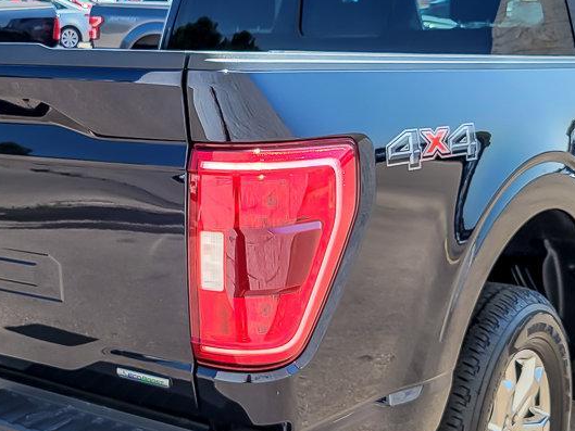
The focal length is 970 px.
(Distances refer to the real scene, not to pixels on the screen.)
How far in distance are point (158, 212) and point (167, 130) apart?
17cm

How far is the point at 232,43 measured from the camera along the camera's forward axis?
403 cm

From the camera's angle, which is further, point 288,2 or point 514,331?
point 288,2

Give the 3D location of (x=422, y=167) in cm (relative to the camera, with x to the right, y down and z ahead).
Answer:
(30, -11, 217)

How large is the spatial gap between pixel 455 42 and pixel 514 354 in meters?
1.33

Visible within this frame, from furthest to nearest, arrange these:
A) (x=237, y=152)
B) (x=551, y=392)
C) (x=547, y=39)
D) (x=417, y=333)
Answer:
1. (x=547, y=39)
2. (x=551, y=392)
3. (x=417, y=333)
4. (x=237, y=152)

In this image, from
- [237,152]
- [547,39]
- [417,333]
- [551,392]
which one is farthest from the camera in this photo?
[547,39]

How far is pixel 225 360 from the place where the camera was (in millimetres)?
1943

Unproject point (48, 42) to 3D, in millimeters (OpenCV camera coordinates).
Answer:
(-3651, -2635, 14814)

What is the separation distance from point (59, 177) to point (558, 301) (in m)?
1.88

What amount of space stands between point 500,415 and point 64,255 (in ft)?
4.27

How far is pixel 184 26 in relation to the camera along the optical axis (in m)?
4.19

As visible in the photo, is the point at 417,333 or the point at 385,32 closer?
the point at 417,333

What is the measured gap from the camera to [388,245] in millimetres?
2081

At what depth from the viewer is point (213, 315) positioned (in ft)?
6.30

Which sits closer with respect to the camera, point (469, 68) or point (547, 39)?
point (469, 68)

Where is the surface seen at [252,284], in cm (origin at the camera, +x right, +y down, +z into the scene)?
(-7, 14, 189)

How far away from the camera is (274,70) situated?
1.91 metres

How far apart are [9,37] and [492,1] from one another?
39.8 ft

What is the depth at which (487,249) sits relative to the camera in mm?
2428

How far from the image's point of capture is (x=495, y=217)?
8.00 ft

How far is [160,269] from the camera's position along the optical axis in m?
1.95

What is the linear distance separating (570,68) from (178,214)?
1573mm
